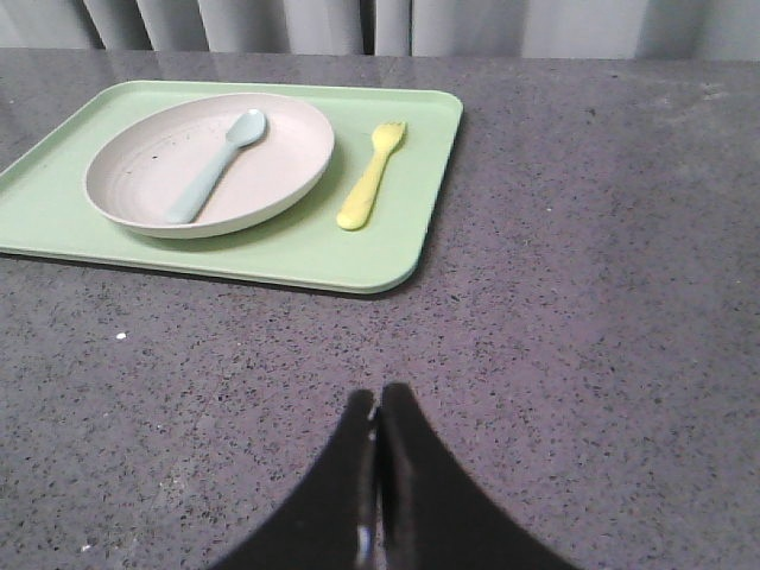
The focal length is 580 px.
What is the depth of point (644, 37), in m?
0.587
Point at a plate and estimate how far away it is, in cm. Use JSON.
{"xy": [144, 169], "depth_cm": 50.3}
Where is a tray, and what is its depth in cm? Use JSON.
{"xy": [299, 248], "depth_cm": 41.6}
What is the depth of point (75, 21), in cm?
72.7
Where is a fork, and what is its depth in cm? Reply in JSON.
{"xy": [388, 133], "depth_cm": 50.9}
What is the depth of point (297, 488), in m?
0.079
